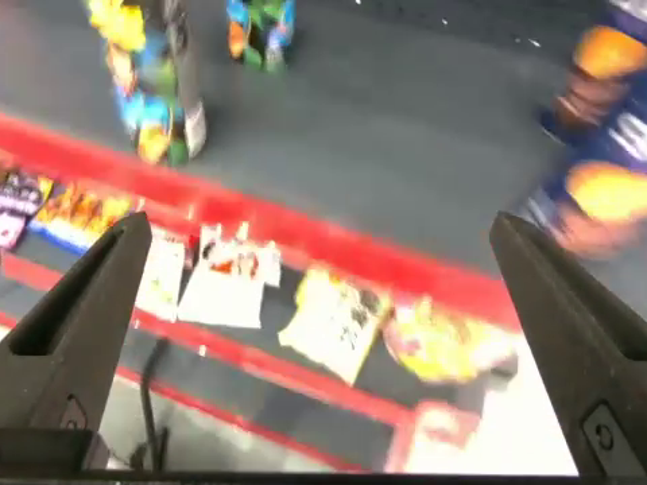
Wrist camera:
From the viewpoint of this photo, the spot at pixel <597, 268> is 35.6cm away.
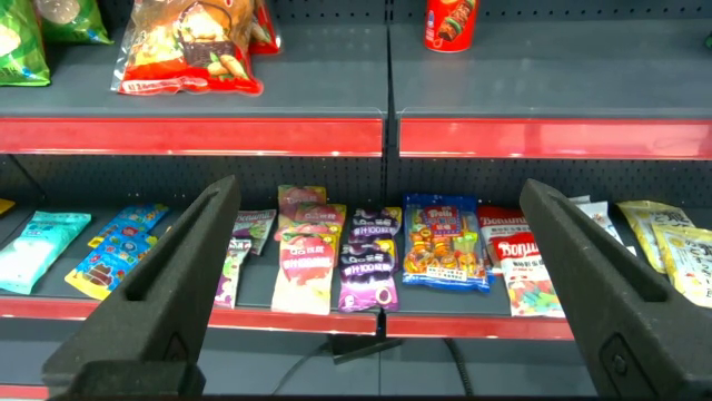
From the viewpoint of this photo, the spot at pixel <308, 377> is 96.0cm away.
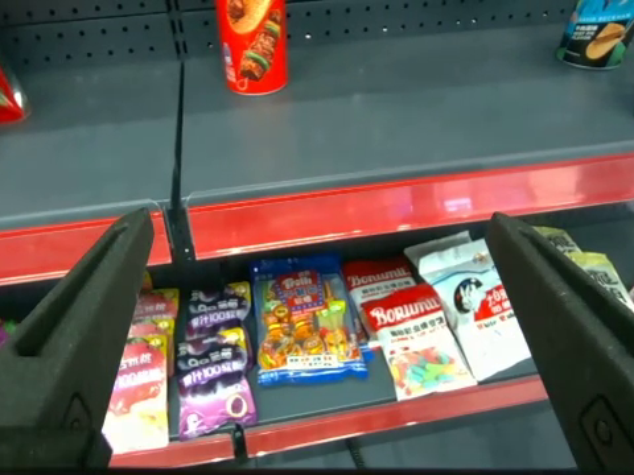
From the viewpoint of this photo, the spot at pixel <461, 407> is 65.5cm away.
